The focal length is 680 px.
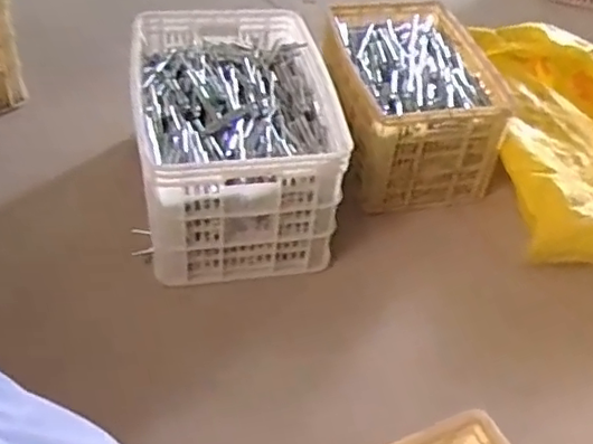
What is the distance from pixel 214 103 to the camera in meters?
1.418

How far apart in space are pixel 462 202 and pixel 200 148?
2.149ft

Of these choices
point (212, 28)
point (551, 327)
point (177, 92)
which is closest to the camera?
point (551, 327)

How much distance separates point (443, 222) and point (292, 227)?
0.445m

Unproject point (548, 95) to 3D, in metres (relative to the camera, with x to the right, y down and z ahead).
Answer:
(0.611, -0.306, 1.643)

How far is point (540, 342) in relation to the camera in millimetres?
1337

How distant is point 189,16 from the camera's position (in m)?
1.649

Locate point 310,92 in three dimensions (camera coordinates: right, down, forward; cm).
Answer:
(3.0, -28.0, 146.5)

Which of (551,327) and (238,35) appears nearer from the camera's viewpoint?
(551,327)

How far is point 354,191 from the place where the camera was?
61.93 inches

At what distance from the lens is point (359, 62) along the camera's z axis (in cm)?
160.1

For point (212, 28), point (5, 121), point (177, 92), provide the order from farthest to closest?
point (5, 121) > point (212, 28) > point (177, 92)

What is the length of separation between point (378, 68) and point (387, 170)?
0.281 metres

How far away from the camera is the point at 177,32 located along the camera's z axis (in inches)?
65.54

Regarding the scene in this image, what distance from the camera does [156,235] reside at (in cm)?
129.8

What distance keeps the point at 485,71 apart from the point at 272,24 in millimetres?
534

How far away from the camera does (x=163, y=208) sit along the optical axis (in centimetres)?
124.0

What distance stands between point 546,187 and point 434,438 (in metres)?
0.771

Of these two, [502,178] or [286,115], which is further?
[502,178]

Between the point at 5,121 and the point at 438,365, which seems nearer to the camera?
the point at 438,365

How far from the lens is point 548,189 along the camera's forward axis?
1.416 meters

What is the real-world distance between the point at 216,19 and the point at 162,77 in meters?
0.233

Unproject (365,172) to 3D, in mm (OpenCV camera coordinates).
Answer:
(155, -111, 1532)
